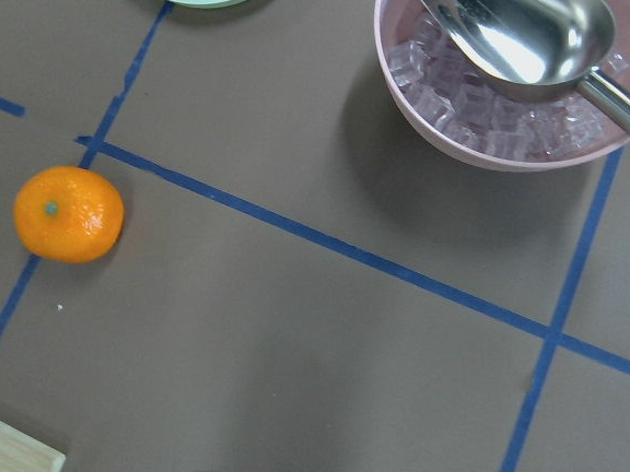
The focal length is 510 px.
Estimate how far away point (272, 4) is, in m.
0.45
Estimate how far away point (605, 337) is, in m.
0.38
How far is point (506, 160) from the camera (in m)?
0.35
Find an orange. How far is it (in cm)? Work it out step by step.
Position in the image: (69, 210)
Edge pixels: (56, 259), (79, 168)
Span in pixels = √((79 - 56)² + (259 - 168)²) = 94 px
Physical span ≈ 7.0 cm
Distance from the camera = focal length × physical span / span in pixels = 510 × 7.0 / 94 = 38.0 cm
